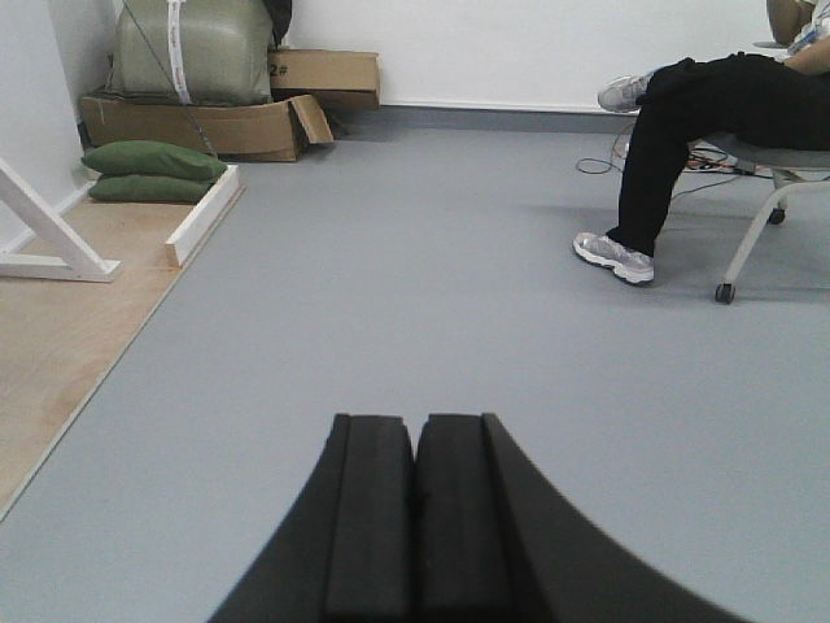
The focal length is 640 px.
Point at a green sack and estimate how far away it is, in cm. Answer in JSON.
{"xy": [125, 156], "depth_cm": 232.1}
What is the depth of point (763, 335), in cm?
176.6
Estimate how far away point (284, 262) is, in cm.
205.1
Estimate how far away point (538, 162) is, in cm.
287.1
